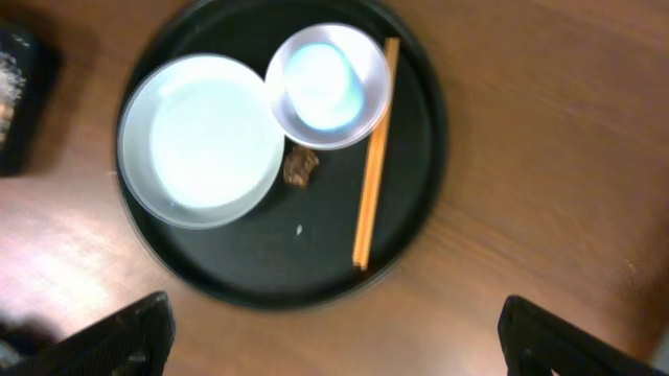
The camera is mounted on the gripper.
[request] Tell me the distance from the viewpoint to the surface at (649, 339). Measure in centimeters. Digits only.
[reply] 32.3
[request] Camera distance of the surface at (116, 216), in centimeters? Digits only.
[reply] 40.4
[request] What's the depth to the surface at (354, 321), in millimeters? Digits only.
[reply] 360
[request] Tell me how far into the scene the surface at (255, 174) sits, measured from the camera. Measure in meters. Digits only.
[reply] 0.380
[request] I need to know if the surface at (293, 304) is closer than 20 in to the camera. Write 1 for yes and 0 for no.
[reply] 1
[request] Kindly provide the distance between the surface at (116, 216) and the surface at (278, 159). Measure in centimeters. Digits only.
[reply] 21.4
